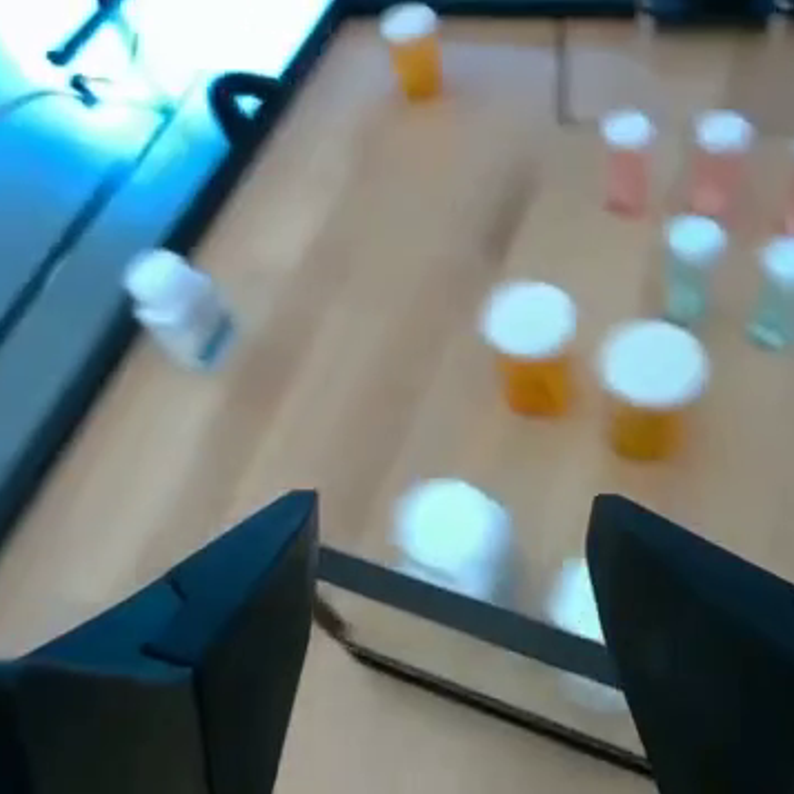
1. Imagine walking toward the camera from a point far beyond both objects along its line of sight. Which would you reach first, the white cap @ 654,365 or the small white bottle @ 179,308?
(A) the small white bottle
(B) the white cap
A
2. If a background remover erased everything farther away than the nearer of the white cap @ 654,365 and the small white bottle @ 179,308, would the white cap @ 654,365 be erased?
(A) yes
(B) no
B
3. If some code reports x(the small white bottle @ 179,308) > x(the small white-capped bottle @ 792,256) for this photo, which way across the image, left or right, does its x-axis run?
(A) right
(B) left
B
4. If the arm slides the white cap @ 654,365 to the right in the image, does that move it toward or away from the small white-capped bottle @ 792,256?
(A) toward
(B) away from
A
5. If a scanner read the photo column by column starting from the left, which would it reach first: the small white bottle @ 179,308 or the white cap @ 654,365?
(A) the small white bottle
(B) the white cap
A
